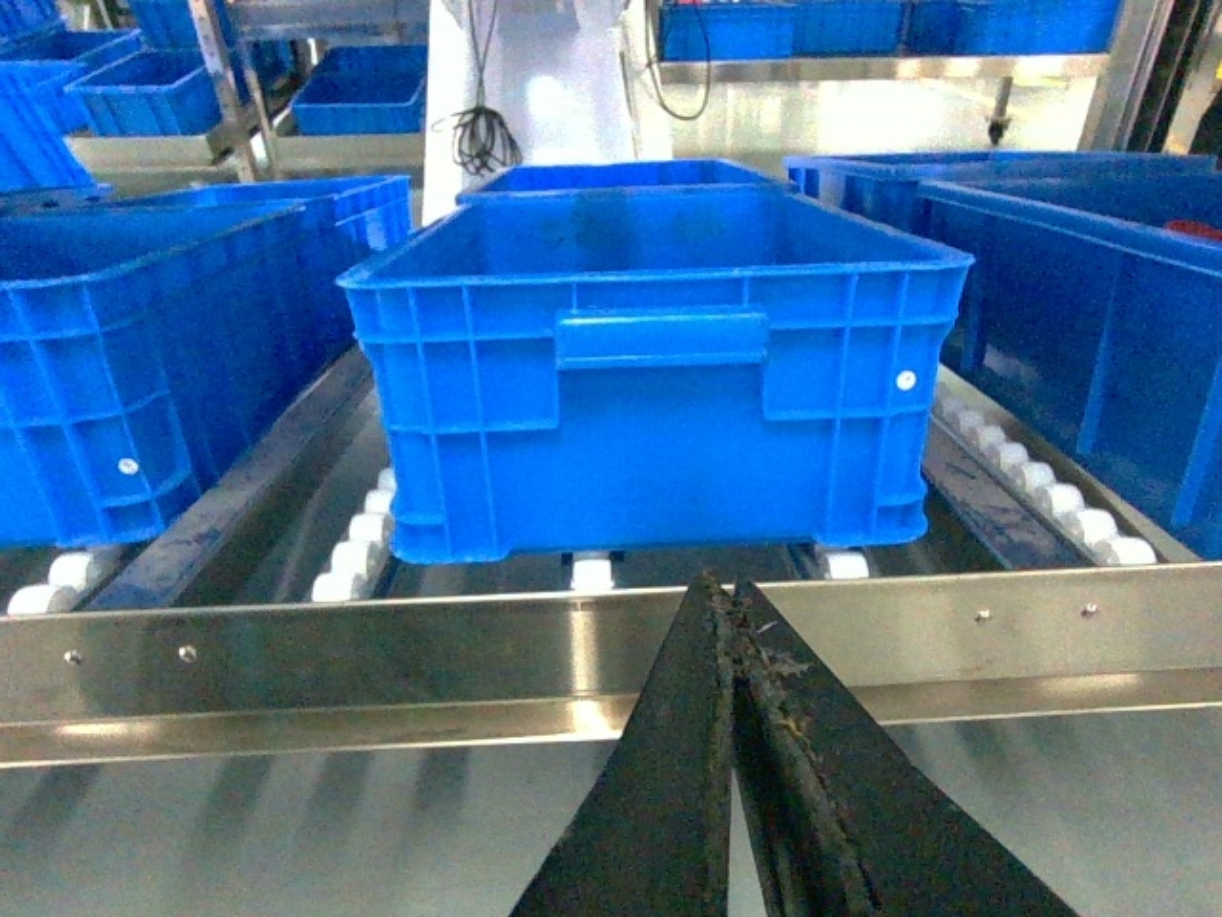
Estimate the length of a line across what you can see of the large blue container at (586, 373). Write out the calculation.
True span ≈ 29.0 cm
Edge pixels: (377, 383), (936, 358)
Span in pixels = √((936 − 377)² + (383 − 358)²) = 560 px
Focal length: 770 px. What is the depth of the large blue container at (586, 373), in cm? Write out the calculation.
Distance = focal length × true span / span in pixels = 770 × 29.0 / 560 = 39.9 cm
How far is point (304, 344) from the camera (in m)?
0.749
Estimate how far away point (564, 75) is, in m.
1.532
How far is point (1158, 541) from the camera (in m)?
0.457
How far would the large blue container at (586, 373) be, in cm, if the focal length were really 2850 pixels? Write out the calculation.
Distance = focal length × true span / span in pixels = 2850 × 29.0 / 560 = 147.6 cm
